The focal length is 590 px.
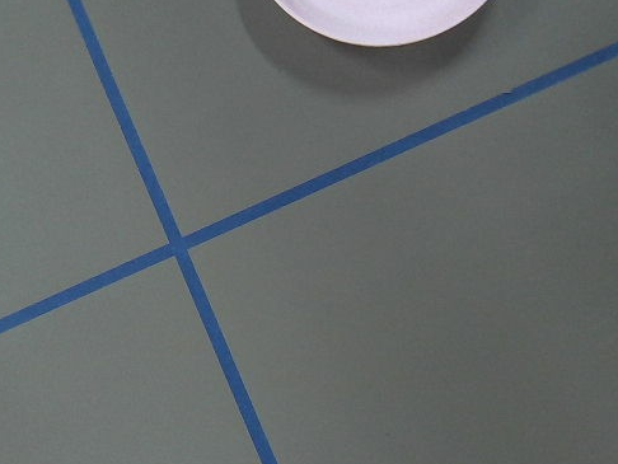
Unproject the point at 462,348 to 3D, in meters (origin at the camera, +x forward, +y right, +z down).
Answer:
(0.422, 0.110, 0.084)

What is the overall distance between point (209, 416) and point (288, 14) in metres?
0.31

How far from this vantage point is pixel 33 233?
0.44 m

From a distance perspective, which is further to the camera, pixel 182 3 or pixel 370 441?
pixel 182 3

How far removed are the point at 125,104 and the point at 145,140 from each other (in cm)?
3.3

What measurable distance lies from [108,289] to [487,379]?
11.17 inches

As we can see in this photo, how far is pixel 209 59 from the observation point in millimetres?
460

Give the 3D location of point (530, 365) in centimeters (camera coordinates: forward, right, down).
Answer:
(41.9, 15.7, 9.5)

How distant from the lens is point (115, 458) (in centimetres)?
41.6

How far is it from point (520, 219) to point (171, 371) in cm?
27.8

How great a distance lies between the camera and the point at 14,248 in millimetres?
442

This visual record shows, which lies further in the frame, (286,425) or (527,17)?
(527,17)

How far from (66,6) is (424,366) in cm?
39.0

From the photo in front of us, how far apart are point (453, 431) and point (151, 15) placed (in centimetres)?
38.6

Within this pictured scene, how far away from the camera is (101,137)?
0.45 m

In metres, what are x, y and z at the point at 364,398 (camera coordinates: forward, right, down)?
(0.419, 0.040, 0.119)

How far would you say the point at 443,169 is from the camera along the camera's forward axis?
1.450 ft

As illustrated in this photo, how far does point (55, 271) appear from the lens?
0.44 m

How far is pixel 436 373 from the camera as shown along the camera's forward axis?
420 millimetres

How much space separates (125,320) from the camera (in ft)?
1.42
